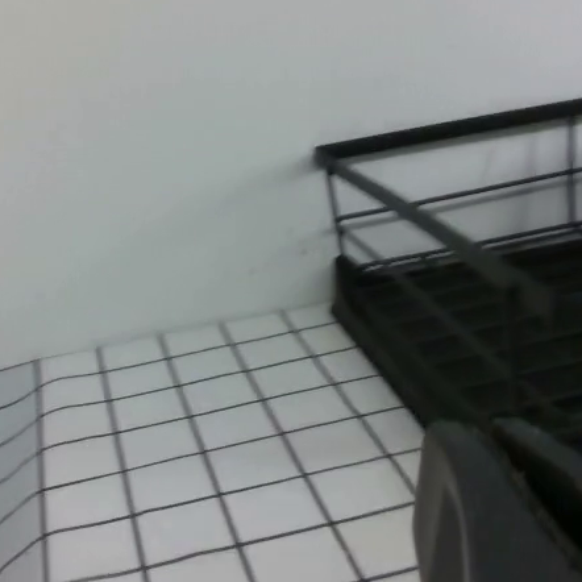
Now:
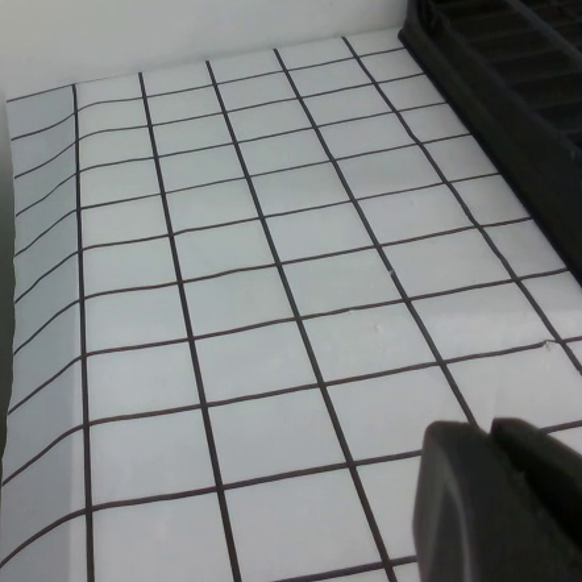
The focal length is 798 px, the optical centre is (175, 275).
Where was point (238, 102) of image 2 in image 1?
[192, 375]
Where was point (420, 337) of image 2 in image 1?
out of view
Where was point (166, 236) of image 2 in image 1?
[128, 517]
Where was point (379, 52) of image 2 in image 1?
[315, 326]
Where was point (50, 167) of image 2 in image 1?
[13, 445]
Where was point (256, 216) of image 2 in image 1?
[214, 494]
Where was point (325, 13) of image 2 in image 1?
[265, 292]
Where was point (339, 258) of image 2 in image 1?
[295, 537]
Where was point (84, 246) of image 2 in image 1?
[48, 531]
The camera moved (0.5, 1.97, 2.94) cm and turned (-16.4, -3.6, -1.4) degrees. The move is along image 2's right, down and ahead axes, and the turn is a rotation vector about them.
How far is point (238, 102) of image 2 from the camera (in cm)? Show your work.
Match in image 1: (192, 375)
Lens distortion: small
Without the rotation = (192, 375) rotated by (16.4, 3.6, 1.4) degrees = (243, 146)
Parallax in y = 146 − 102 = 44 px
Pixels from centre = 146 − 275 = -129 px
Depth = (focal length × move down − pixels from centre × move ahead) ÷ parallax = (798 × 1.97 − (-129) × 2.94) ÷ 44 = (1572.06 − (-379.26)) ÷ 44 = 1951.32 ÷ 44 = 44.3 cm
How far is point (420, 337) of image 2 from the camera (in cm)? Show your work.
Match in image 1: out of view, so can't triangulate
Depth ≈ 29.2 cm
